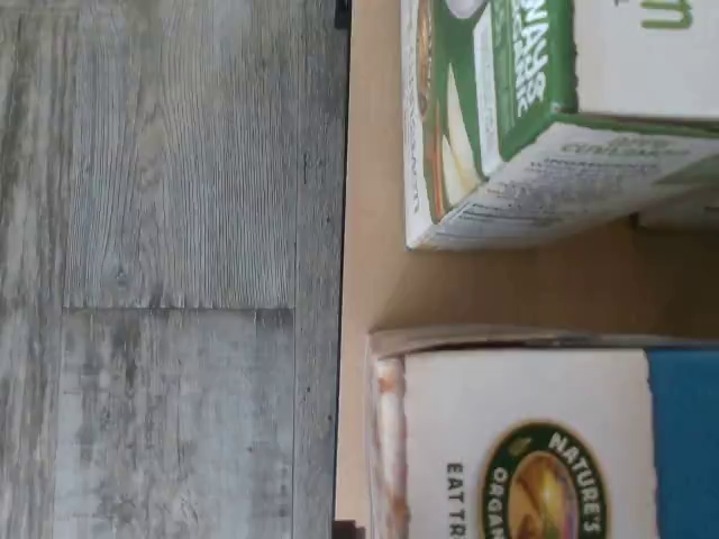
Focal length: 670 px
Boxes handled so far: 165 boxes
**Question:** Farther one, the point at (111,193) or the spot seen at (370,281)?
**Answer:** point at (111,193)

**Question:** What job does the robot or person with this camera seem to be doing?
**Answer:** It seems to be picking up or arranging food boxes on a shelf.

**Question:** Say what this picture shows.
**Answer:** It shows a close view of food boxes on a tan surface, with a grey wood-look floor to the left.

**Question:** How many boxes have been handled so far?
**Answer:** 165 boxes have been handled so far.

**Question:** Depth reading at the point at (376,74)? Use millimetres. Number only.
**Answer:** 328

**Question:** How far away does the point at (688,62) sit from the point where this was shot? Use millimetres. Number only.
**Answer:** 123

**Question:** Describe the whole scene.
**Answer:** Several cartons sit on a tan, shelf-like surface on the right side of the view, including a green and white one at the top and a white and blue one with a round Nature's logo at the bottom. The left side shows grey, wood-look planks with visible grain. The picture is a little blurry, and some of the boxes are cut off by its edges.

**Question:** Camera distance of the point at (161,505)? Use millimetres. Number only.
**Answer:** 384

